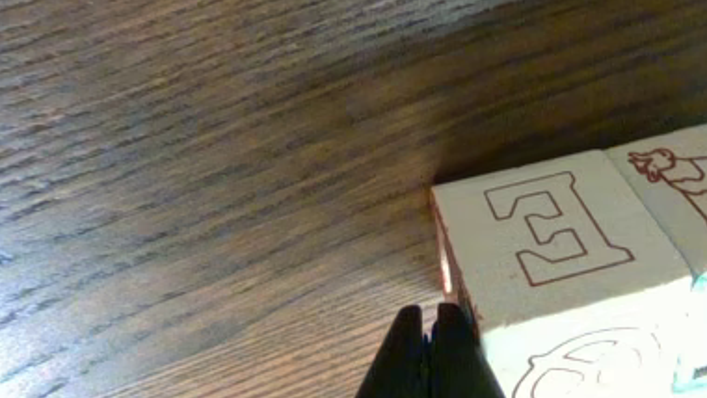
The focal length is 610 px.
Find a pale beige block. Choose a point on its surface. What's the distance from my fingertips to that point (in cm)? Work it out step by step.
Where the fingertips would meet: pixel (431, 337), depth ≈ 9.5 cm
Pale beige block: pixel (566, 270), depth ≈ 8.5 cm
Ahead = object depth - fingertip depth = 8.5 - 9.5 = -1.0 cm
Right of the fingertips ≈ 1.9 cm
Down from the fingertips ≈ -1.3 cm
Distance = √(ahead² + right² + down²) = √((-1.0)² + 1.9² + (-1.3)²) = 2.5 cm
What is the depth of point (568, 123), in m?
0.109
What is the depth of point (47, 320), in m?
0.090
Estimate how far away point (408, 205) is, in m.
0.104
